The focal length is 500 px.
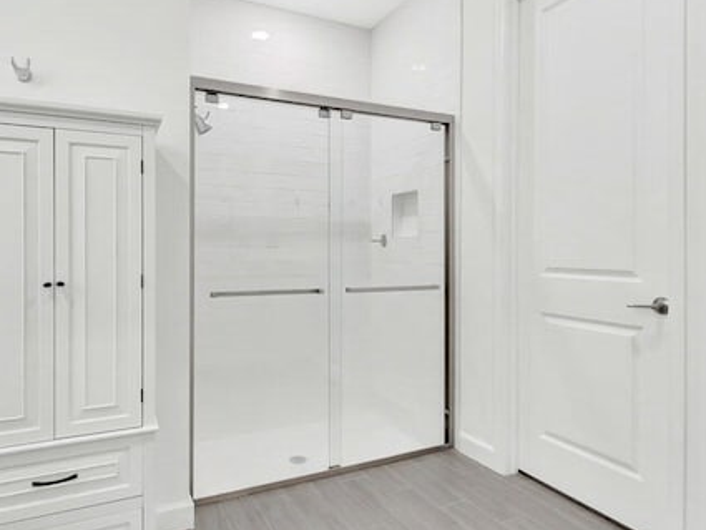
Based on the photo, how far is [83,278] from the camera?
153 cm

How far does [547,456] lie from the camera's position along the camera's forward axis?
2.44 meters

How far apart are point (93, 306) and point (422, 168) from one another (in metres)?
1.92

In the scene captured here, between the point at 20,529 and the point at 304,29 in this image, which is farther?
the point at 304,29

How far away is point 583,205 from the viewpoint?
2.23 m

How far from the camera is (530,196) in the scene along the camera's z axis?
2.50 m

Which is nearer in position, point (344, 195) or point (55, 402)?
point (55, 402)

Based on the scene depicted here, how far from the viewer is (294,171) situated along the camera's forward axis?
2520mm

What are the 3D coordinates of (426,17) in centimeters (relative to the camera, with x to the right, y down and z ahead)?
(45, -155, 310)

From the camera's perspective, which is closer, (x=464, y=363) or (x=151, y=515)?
(x=151, y=515)

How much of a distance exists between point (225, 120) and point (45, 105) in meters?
0.95

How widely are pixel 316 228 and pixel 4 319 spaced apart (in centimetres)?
146

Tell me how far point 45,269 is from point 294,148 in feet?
4.44

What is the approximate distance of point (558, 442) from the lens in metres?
2.38

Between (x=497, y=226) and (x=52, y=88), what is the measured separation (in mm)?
2041

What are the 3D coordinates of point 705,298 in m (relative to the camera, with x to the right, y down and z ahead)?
(1.16, 0.11, 1.71)

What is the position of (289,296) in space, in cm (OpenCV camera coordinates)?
(-33, 16, 257)

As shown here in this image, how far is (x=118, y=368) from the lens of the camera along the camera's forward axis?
158 centimetres

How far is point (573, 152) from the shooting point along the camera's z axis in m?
2.27

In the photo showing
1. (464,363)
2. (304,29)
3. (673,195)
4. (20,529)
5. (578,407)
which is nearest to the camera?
(20,529)

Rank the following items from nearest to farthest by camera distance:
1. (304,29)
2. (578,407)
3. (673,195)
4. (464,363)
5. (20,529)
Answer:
(20,529) → (673,195) → (578,407) → (464,363) → (304,29)

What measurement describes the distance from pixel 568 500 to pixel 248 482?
4.80 ft

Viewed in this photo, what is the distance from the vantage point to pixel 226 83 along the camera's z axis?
2231 mm
